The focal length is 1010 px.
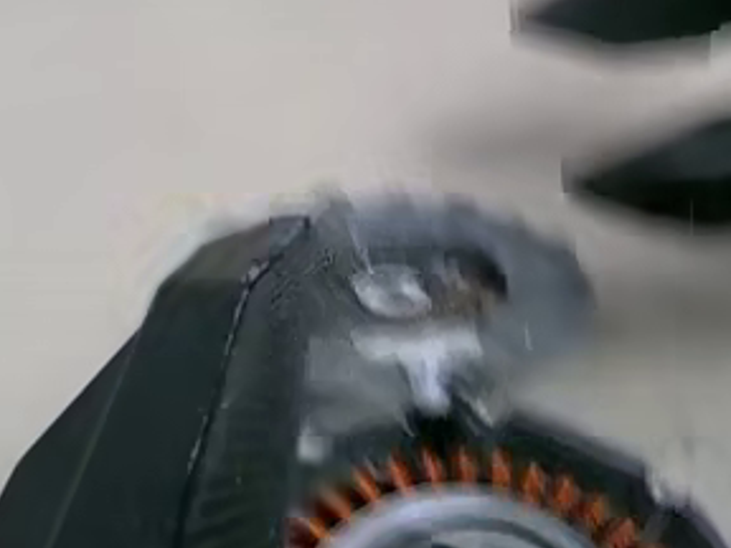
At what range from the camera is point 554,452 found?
19.5 cm

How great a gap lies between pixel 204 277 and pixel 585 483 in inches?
5.08

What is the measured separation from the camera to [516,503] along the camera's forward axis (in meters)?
0.187

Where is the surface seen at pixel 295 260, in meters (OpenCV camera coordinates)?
(-0.006, -0.001, 0.090)

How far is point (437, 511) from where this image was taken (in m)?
0.186

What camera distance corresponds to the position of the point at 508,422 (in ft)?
0.662

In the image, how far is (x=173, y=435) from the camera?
2.66 inches

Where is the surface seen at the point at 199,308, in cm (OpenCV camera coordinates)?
(-1.2, 0.2, 7.6)

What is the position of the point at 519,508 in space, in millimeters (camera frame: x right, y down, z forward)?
(28, 42, 187)

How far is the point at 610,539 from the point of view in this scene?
183 mm

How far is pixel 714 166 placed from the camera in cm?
17.5

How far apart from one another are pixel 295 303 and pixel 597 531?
0.375 feet

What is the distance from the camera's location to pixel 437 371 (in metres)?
0.210

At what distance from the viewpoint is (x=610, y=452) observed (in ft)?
0.638
